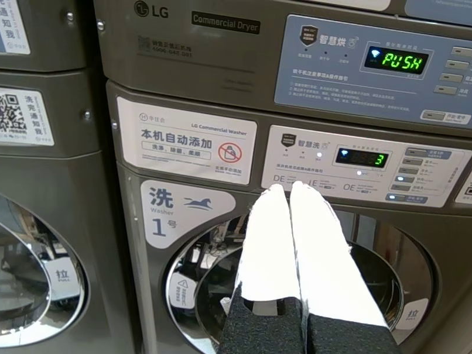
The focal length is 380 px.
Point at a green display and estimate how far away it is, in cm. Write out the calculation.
Location: (407, 62)
Edge pixels: (366, 56), (426, 64)
Size in the image = sqrt((426 - 366)^2 + (64 - 56)^2) = 61 px
True size: about 7.0 cm
Depth = focal length * true size / size in the image = 380 * 7.0 / 61 = 43.6 cm
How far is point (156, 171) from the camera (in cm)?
56.5
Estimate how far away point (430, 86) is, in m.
0.453
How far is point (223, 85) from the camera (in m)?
0.469
